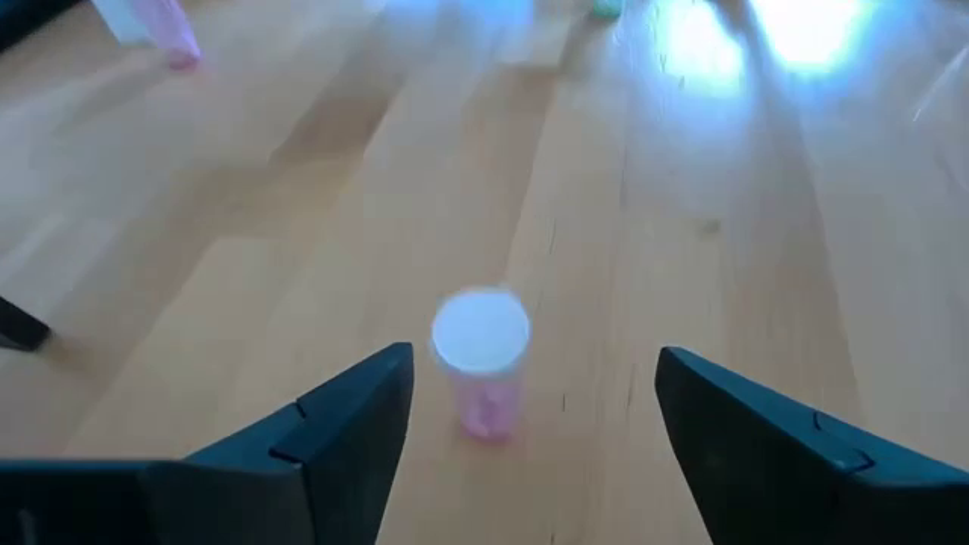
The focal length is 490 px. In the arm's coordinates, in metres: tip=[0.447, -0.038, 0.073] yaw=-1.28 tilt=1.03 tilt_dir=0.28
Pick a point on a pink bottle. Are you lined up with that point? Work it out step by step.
Pink bottle: at (482, 326)
Going straight down, the gripper lands at: (516, 473)
Offset right in the picture ≈ -0.012 m
Offset up in the picture ≈ 0.020 m
Picture right, in the arm's axes = (cos(yaw), sin(yaw)) = (cos(-1.28), sin(-1.28)) = (0.287, -0.958)
Picture up, in the arm's axes = (-sin(yaw), cos(yaw)) = (0.958, 0.287)
Move = offset right × picture right + offset up × picture up = -0.012 × (0.287, -0.958) + 0.020 × (0.958, 0.287) = (0.016, 0.017) m
Goal = tip + move = (0.447, -0.038) + (0.016, 0.017) = (0.463, -0.021) m
Length of the move = √(0.016² + 0.017²) = 0.023 m
Lined up (within 0.02 m)? 0.023 ≥ 0.02, so no
